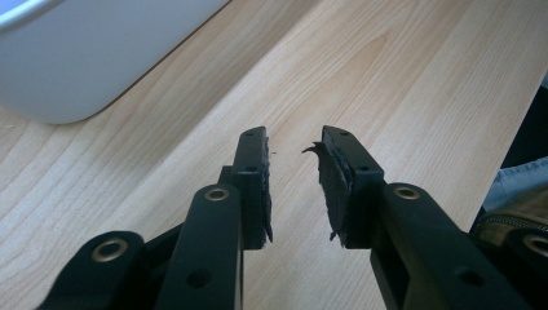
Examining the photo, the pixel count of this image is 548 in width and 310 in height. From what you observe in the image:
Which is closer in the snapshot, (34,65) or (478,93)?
(34,65)

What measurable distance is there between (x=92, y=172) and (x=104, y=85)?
47 millimetres

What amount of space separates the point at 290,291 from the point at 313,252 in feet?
0.08

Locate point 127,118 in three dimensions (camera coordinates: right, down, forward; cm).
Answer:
(-8.5, -2.2, 16.2)

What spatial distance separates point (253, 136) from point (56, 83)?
95 millimetres

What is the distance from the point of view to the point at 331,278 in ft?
0.52

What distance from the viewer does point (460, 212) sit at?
0.595ft

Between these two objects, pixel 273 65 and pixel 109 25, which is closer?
pixel 109 25

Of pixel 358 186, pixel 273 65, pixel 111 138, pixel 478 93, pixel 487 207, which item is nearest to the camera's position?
pixel 358 186

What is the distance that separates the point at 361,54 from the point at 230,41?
0.09 meters

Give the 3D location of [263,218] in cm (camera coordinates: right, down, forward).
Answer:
(-0.3, 1.9, 8.4)

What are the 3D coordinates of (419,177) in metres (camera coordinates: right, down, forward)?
(0.095, 0.015, 0.183)

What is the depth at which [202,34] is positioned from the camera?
0.18m

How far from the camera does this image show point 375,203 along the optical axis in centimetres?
8.1

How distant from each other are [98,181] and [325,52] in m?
0.16

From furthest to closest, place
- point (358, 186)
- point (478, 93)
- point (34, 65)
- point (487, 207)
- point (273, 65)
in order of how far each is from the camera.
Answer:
point (487, 207) → point (478, 93) → point (273, 65) → point (34, 65) → point (358, 186)

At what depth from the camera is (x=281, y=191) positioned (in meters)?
0.17

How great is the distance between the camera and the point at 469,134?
0.20 metres

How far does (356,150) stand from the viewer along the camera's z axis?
90mm

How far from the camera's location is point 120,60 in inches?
5.62

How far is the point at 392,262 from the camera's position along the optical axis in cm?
7.2

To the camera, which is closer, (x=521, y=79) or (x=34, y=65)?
(x=34, y=65)
